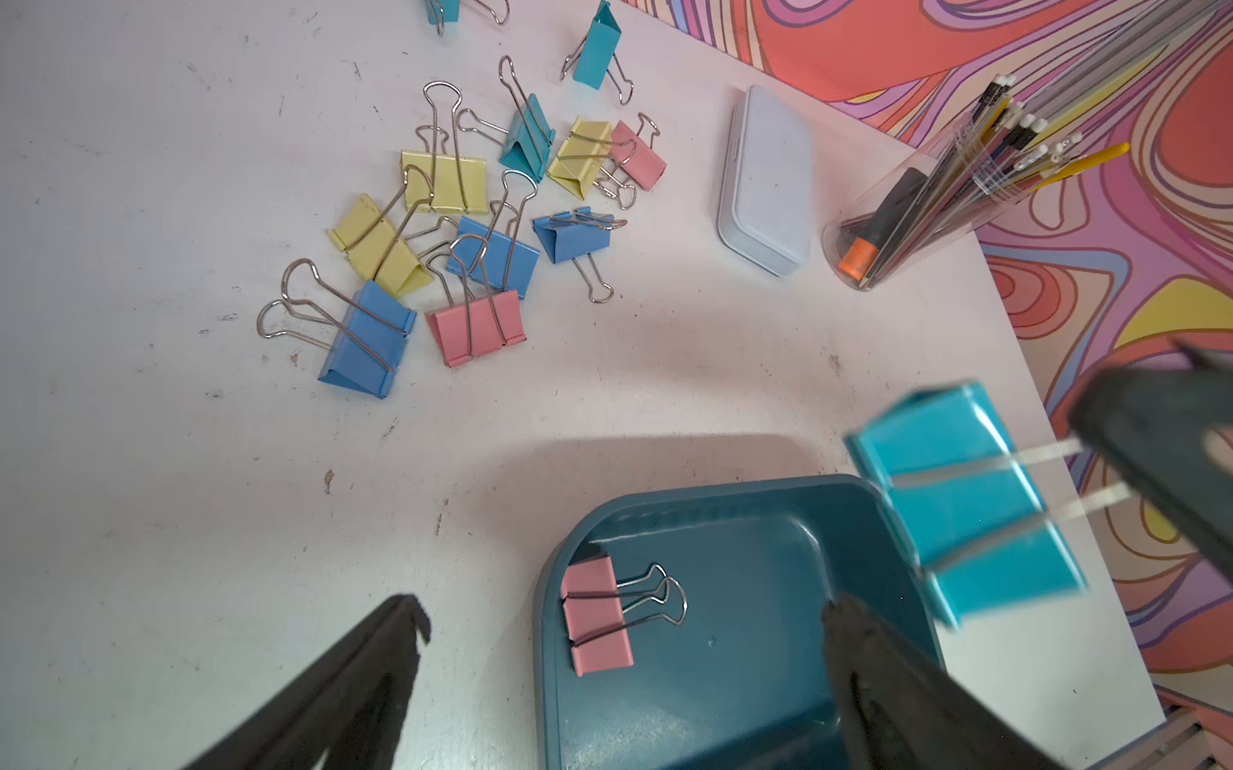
Input: need width of the yellow clip at (404, 276)
(Unit: m) Format: JSON
Output: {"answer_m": 0.030}
Input: nearer the camera? the blue clip at (944, 428) or the pink binder clip at (477, 327)
Format: JSON
Output: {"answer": "blue clip"}
Input: distance camera the yellow clip at (404, 276)
(Unit: m) Format: JSON
Output: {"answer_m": 0.246}
